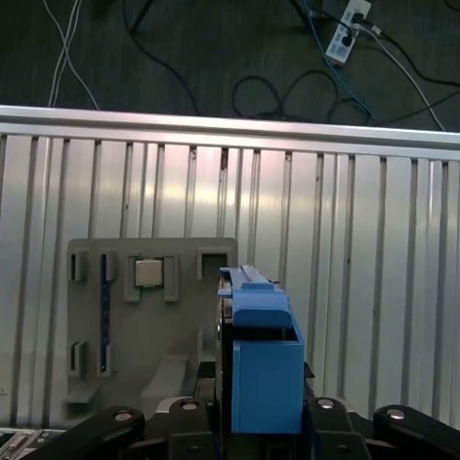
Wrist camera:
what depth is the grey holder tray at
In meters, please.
0.468 metres
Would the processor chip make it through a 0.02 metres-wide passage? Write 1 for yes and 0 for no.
0
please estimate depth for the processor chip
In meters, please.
0.462 metres
